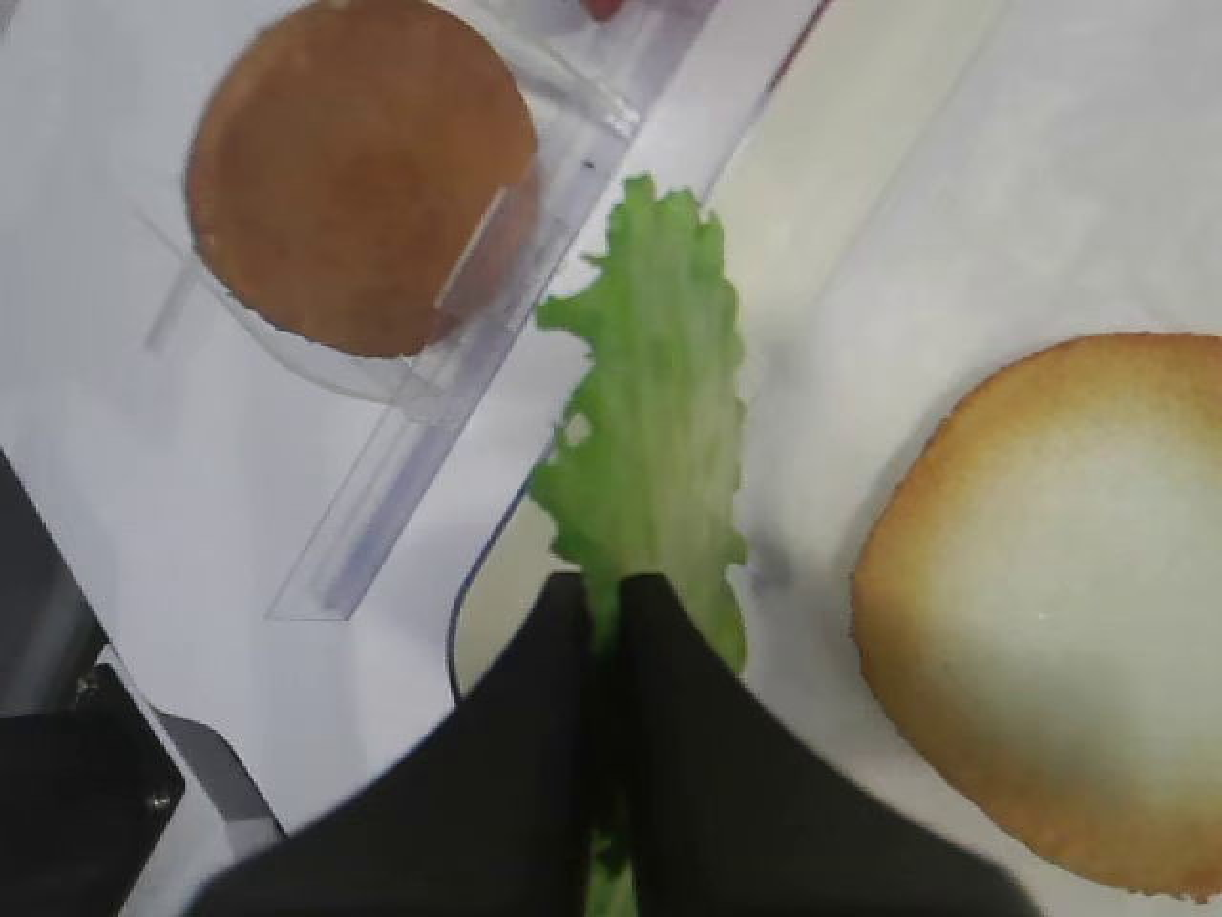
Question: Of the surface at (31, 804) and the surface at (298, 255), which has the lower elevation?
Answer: surface at (31, 804)

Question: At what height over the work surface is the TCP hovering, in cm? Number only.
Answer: 10.6

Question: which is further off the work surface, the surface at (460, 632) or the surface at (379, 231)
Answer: surface at (379, 231)

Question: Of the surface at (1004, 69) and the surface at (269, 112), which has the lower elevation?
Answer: surface at (1004, 69)

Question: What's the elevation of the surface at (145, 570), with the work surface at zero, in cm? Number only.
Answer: 0.0

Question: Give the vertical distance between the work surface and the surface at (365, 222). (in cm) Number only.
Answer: 5.7

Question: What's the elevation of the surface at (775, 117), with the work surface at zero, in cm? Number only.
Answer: 1.9

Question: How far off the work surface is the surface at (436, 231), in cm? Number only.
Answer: 3.8

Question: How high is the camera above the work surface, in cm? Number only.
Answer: 20.8

